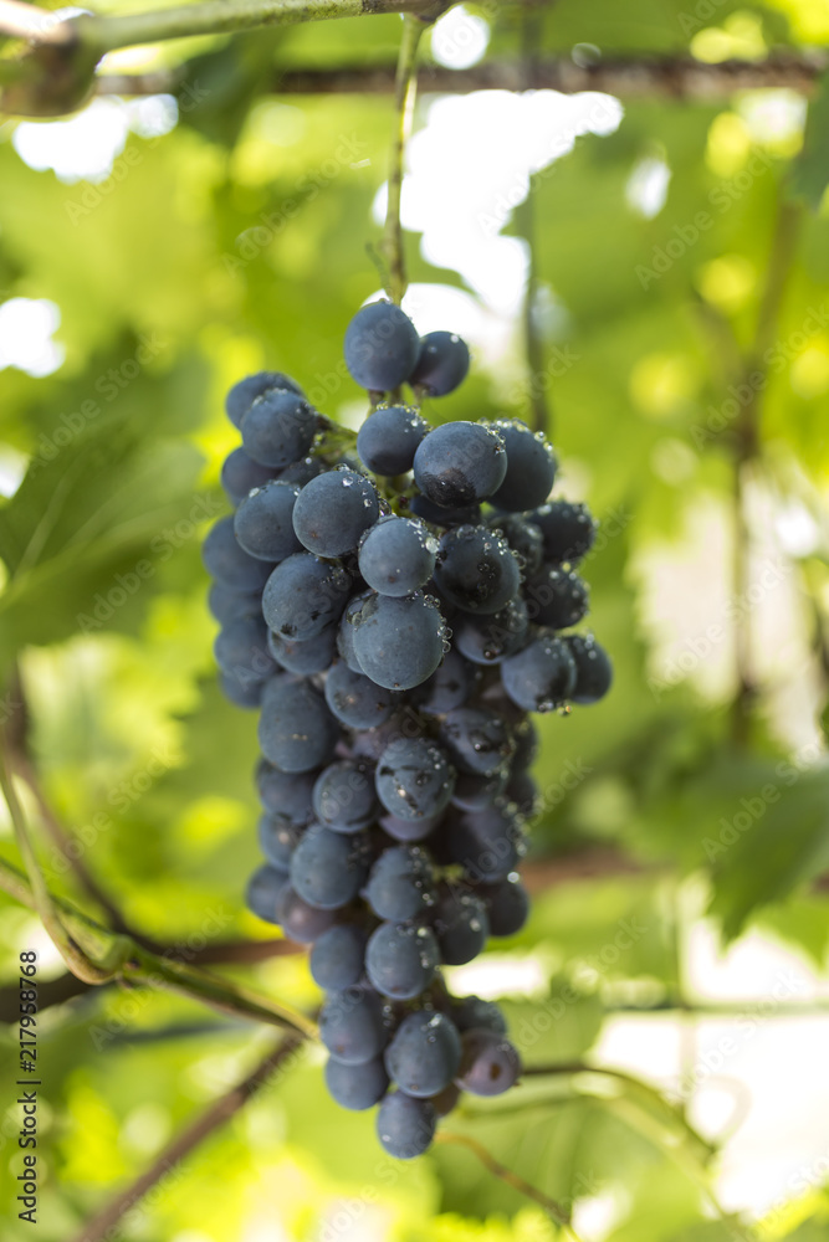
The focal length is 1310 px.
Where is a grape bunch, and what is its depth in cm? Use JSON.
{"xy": [397, 699], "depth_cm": 27.8}
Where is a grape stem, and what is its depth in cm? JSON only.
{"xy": [398, 155], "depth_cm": 26.3}
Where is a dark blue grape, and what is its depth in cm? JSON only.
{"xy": [399, 640], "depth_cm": 24.4}
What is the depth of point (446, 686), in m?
0.28
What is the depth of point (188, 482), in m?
0.36
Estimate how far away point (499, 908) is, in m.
0.31
